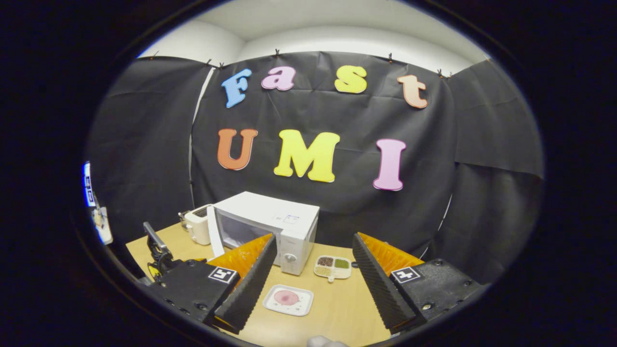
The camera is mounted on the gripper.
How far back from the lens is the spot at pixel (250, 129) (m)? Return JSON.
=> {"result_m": 0.887}
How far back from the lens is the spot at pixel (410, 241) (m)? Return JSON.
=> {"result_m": 0.753}
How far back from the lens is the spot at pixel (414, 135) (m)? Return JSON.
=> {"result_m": 0.682}
